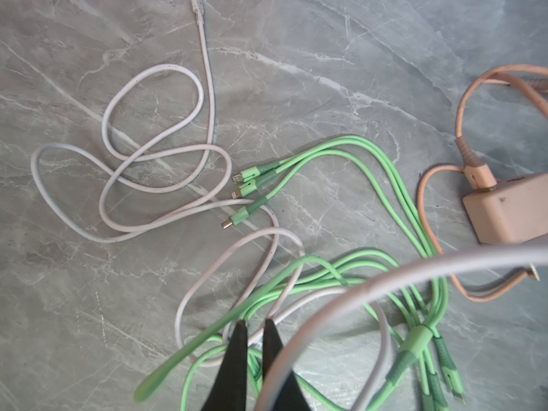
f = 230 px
* **the point at (95,154) observed depth (centimetres):** 18.5
* **the point at (300,125) depth estimate (centimetres):** 19.0
* **foreground pick, the point at (295,398) vs the point at (22,189):** point at (295,398)
* **the point at (521,225) range from camera (centimetres):** 15.5
* **the point at (389,159) range from camera (centimetres):** 18.3
